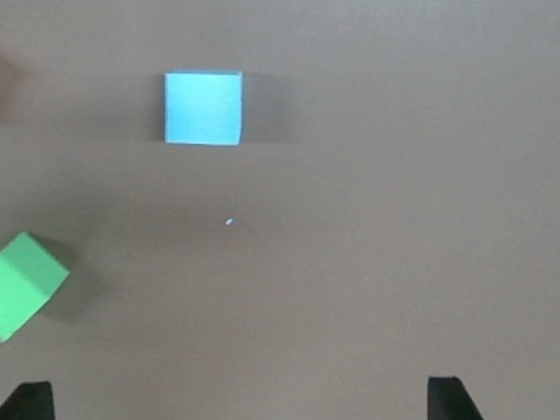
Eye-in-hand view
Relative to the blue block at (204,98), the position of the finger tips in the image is lower.
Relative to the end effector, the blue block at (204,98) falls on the left.
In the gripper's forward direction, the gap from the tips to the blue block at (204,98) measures 0.37 meters.
